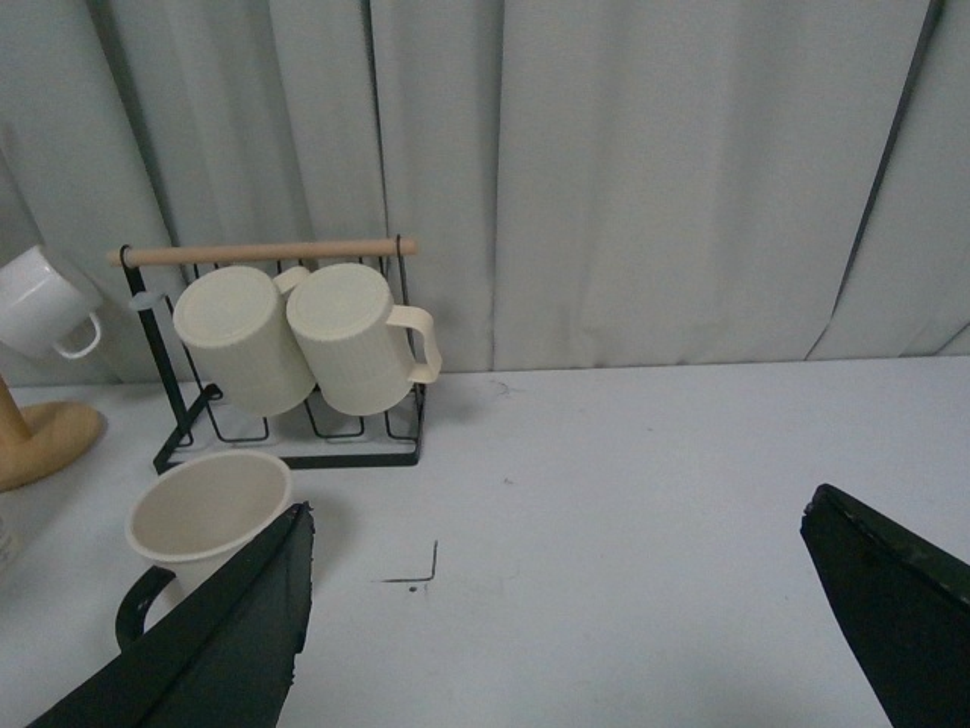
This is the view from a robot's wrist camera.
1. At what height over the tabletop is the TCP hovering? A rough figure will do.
26 centimeters
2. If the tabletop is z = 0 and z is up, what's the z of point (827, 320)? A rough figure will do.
6 centimeters
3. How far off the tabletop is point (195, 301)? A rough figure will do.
16 centimeters
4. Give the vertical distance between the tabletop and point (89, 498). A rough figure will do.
0 centimeters
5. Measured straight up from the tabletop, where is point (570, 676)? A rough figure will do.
0 centimeters
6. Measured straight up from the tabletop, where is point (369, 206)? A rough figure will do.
19 centimeters
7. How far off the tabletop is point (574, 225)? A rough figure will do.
17 centimeters
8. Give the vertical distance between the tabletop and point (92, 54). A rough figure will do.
31 centimeters
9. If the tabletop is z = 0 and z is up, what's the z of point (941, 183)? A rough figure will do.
20 centimeters
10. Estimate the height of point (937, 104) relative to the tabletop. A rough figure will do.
26 centimeters
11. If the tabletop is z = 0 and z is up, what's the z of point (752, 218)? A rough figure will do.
17 centimeters
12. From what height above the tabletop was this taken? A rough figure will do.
33 centimeters
